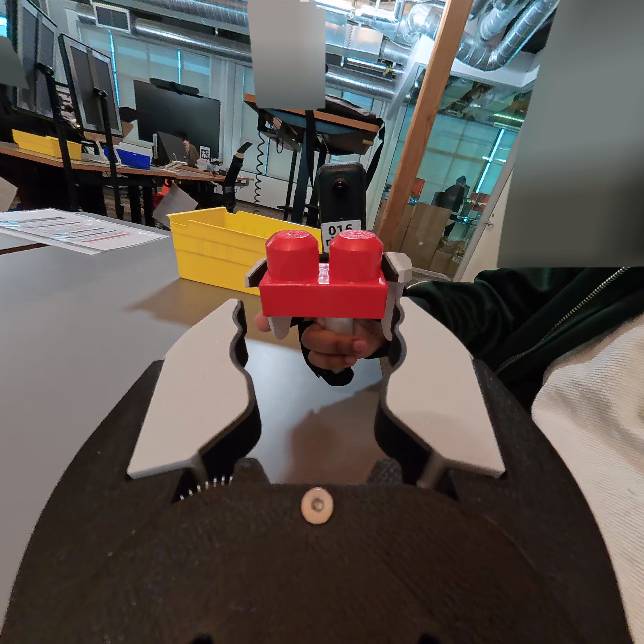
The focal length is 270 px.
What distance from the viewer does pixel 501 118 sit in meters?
4.338

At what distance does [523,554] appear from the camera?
47 mm

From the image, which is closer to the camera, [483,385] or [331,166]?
[483,385]

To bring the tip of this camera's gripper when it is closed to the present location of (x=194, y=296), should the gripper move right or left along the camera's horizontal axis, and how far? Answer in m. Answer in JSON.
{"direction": "left", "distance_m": 0.196}

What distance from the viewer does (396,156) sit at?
4.889 metres

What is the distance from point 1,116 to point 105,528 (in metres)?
3.230

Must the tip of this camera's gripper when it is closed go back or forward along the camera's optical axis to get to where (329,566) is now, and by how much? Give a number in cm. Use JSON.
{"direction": "back", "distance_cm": 10.1}

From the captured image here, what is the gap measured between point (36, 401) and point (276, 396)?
0.186m

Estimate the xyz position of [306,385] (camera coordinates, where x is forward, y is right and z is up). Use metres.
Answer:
(0.292, -0.016, -0.068)

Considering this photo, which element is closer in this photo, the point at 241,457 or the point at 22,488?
the point at 241,457

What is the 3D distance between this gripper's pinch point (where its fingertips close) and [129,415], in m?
0.094

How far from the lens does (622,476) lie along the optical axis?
0.180 m

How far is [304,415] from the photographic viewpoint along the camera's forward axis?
253mm

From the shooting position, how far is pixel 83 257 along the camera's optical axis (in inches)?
18.04

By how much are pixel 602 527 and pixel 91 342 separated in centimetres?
43.9

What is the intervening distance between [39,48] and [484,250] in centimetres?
396.2

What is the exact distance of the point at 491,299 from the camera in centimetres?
35.0

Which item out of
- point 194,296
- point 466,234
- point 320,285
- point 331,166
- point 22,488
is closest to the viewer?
point 320,285

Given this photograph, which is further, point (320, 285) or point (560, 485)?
point (320, 285)

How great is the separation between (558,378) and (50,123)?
125.42 inches

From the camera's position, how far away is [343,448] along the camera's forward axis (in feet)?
0.753

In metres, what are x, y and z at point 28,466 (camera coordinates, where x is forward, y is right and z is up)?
(0.169, -0.184, -0.090)

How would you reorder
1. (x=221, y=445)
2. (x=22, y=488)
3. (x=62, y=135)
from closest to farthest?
(x=221, y=445), (x=22, y=488), (x=62, y=135)

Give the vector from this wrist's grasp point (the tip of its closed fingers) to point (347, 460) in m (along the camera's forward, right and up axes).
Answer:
(0.076, 0.023, -0.122)

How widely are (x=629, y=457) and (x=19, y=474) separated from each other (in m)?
0.395

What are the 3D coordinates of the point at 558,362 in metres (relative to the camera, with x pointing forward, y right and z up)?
(0.276, 0.241, -0.042)

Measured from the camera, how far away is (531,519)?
5.1 centimetres
